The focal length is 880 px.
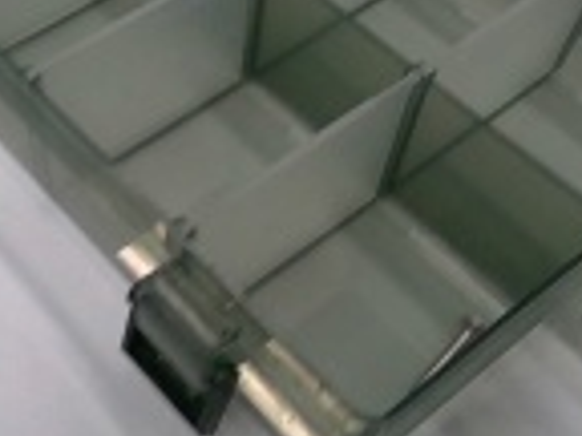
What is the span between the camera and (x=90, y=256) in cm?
20.2

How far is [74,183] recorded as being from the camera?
0.180 meters

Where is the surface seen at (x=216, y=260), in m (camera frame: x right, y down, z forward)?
(-0.015, 0.009, 0.176)

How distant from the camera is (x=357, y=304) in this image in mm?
201

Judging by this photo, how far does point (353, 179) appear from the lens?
0.653ft

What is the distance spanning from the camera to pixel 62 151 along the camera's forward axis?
0.566 ft

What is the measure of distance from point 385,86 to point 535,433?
0.260 ft

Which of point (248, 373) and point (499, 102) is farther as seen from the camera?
point (499, 102)

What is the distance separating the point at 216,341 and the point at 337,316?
0.050 meters

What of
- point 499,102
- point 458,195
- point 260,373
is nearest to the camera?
point 260,373

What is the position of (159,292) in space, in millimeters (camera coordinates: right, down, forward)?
(-24, 14, 160)

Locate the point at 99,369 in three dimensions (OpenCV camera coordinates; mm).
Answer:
(-42, 33, 186)

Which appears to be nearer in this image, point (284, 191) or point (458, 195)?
point (284, 191)

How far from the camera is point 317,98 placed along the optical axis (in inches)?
8.61

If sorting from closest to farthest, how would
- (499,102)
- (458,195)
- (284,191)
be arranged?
1. (284,191)
2. (458,195)
3. (499,102)

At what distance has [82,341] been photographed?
18.9 cm

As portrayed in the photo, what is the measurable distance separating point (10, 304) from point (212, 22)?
0.080 m

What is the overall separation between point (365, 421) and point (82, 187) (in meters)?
0.075

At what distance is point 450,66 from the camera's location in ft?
0.644

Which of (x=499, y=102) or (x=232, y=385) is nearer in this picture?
(x=232, y=385)

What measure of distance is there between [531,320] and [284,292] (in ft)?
0.191

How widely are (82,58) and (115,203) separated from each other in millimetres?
36

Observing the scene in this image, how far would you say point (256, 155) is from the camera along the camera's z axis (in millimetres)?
223
